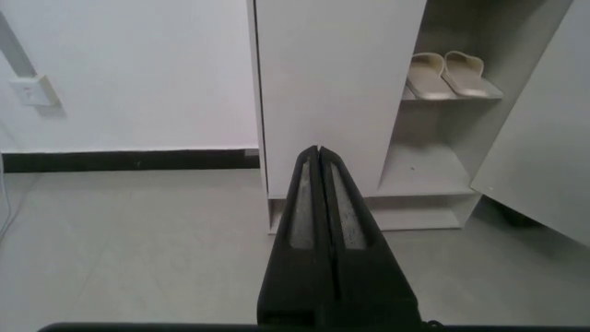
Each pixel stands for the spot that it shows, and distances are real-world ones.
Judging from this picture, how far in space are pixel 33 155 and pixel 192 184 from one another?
44.2 centimetres

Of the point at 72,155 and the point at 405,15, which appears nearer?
the point at 405,15

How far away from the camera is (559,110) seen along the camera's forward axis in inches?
19.06

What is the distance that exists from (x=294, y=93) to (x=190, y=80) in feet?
1.18

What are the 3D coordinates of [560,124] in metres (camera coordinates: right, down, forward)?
(0.436, -0.071, 0.493)

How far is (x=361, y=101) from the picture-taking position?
486 mm

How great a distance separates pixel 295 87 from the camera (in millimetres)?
457

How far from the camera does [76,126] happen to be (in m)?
0.78

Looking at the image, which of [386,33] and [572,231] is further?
[572,231]

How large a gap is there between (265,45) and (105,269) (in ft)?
1.94

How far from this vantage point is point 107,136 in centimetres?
80.2

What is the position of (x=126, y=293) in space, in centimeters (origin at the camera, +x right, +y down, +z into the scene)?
(-34.5, 25.7, 61.8)

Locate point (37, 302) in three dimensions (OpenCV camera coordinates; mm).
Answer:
(-525, 273, 613)

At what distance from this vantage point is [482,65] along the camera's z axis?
597mm

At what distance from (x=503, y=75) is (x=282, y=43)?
1.403ft

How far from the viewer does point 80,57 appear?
0.67 m

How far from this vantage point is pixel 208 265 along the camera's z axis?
66.3 cm

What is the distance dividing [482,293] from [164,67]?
0.86m

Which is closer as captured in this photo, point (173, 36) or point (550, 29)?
point (550, 29)

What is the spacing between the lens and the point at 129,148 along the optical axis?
825 millimetres

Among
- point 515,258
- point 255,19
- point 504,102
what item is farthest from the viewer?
point 515,258

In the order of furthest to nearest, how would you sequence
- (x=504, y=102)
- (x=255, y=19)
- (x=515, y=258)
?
1. (x=515, y=258)
2. (x=504, y=102)
3. (x=255, y=19)

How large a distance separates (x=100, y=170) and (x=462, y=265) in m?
0.97
